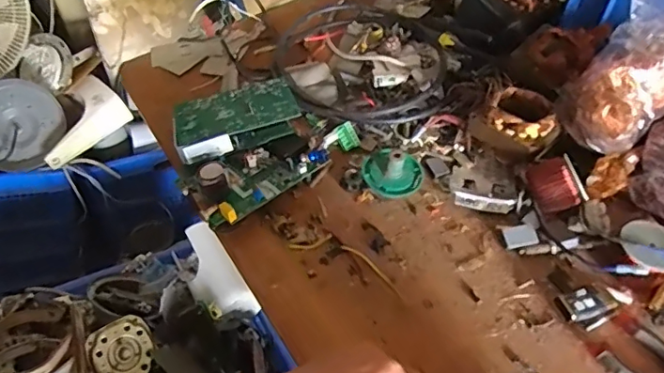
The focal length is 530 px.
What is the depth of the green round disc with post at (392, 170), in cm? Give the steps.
Endpoints: (361, 174), (423, 174)
Actual size ≈ 7.0 cm
Size in the image = 423 − 361 = 62 px
Distance = focal length × actual size ÷ size in the image = 530 × 7.0 ÷ 62 = 59.8 cm
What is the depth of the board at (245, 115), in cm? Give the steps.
Endpoints: (174, 139), (298, 103)
Actual size ≈ 15.9 cm
Size in the image = √((298 − 174)² + (139 − 103)²) = 129 px
Distance = focal length × actual size ÷ size in the image = 530 × 15.9 ÷ 129 = 65.3 cm
